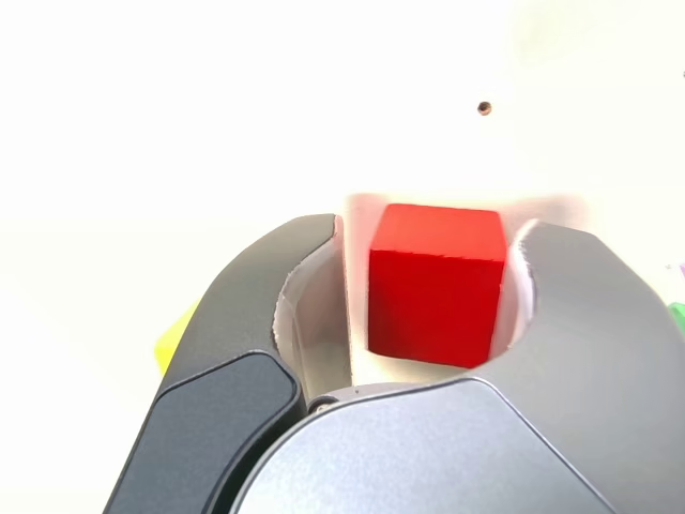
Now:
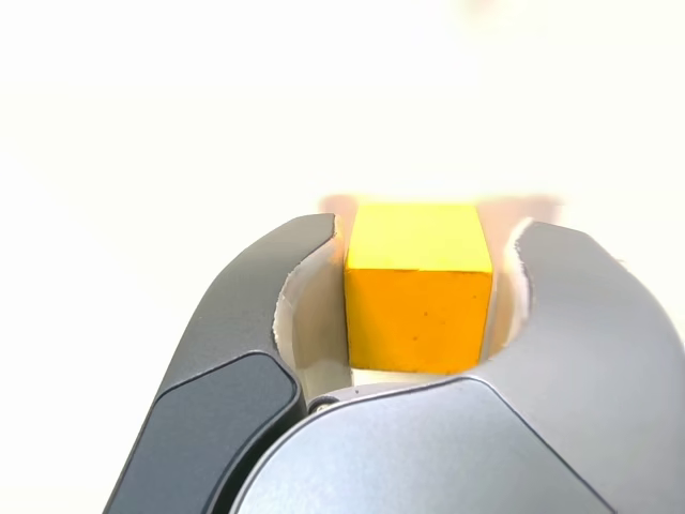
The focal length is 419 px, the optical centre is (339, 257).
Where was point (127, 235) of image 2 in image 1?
[73, 317]
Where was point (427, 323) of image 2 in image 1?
hidden
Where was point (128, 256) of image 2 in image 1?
[76, 332]
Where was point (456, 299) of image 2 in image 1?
hidden
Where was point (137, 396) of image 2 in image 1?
[98, 442]
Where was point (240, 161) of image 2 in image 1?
[133, 266]
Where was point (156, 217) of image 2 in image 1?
[89, 305]
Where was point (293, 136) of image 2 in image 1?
[161, 250]
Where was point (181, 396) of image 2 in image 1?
on the gripper
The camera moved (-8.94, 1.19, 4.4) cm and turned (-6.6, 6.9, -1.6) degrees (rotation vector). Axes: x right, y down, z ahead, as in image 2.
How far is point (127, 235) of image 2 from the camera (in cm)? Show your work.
Match in image 1: (73, 317)
Lens distortion: small
Without the rotation = (73, 317) rotated by (6.6, -6.9, 1.6) degrees = (-2, 263)
Parallax in x = -2 - 127 = -129 px
Pixels from centre = -2 - 339 = -341 px
Depth = (focal length * move right - pixels from centre * move ahead) / parallax = (419 * (-8.94) - (-341) * 4.4) / (-129) = (-3745.86 - (-1500.4)) / (-129) = -2245.46 / (-129) = 17.4 cm
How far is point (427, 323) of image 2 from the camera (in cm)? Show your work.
Match in image 1: hidden, so can't triangulate
Depth: about 10.9 cm
